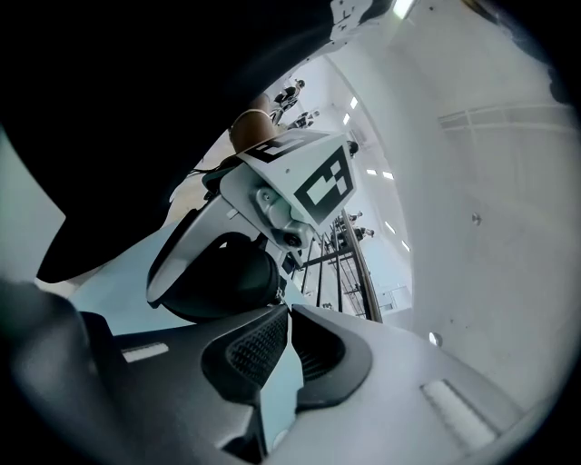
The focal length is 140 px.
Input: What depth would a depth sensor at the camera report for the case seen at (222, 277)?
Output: The case seen at (222, 277) lies at roughly 0.108 m from the camera.
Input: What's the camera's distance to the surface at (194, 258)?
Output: The camera sees the surface at (194, 258) at a depth of 0.107 m.
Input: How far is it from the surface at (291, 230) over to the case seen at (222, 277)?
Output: In the real scene, the surface at (291, 230) and the case seen at (222, 277) are separated by 0.075 m, point to point.
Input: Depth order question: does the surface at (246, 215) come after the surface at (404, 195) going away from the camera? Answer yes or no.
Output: no
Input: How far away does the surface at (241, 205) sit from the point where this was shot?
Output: The distance from the camera to the surface at (241, 205) comes out to 0.113 m.
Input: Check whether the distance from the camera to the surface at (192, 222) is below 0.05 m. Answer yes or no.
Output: no
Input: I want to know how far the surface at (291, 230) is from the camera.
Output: The z-distance from the camera to the surface at (291, 230) is 0.129 m.
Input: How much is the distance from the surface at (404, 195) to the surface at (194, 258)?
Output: The actual distance between the surface at (404, 195) and the surface at (194, 258) is close to 3.429 m.
